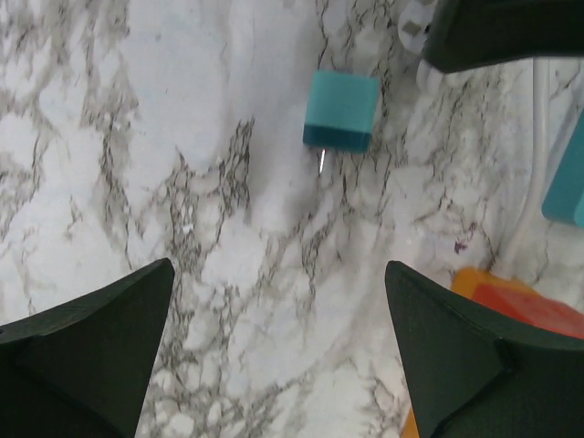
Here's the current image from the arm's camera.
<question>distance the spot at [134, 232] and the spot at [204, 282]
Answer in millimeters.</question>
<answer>65</answer>
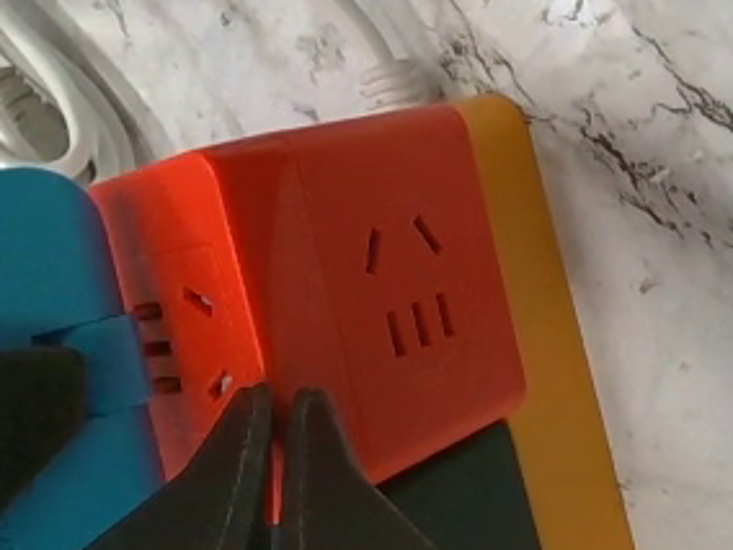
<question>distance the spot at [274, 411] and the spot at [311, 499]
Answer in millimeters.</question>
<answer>50</answer>
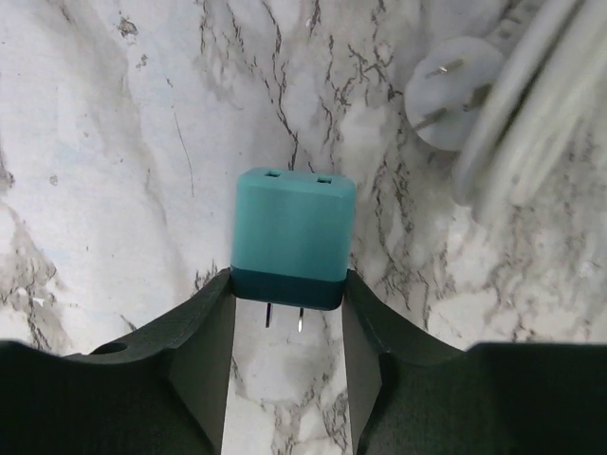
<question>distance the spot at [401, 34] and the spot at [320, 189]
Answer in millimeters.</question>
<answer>69</answer>
